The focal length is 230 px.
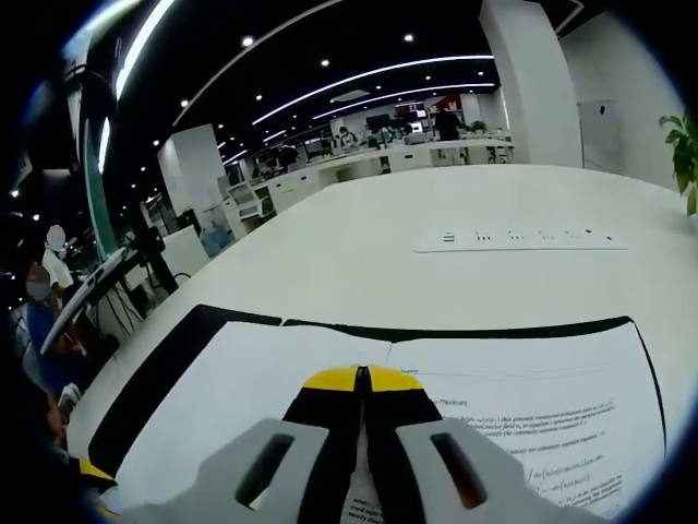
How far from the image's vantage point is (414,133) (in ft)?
11.667

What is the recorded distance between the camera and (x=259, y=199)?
2732mm

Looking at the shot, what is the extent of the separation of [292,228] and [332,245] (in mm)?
176

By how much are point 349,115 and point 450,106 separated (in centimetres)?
284.2

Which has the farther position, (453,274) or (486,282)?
(453,274)

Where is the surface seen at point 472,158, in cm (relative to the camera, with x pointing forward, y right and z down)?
(380.7, 228.0, -216.7)

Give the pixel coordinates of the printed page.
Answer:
[546, 416]

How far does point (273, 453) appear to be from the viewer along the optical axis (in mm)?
44

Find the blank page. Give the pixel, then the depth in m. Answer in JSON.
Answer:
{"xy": [262, 382], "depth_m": 0.136}

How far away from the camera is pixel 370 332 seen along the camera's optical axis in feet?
0.537

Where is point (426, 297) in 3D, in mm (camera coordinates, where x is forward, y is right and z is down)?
(182, 56, 24)

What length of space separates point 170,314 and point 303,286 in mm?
252

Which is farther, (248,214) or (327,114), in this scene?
(327,114)

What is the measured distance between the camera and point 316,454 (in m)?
0.045

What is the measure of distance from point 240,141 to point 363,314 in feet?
20.346

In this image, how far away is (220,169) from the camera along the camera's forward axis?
379.5 centimetres

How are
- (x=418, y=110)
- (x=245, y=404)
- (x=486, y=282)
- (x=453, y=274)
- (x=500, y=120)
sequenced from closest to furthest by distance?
(x=245, y=404) → (x=486, y=282) → (x=453, y=274) → (x=418, y=110) → (x=500, y=120)

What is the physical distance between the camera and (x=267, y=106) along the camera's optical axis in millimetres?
4116

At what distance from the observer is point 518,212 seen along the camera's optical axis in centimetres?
27.7
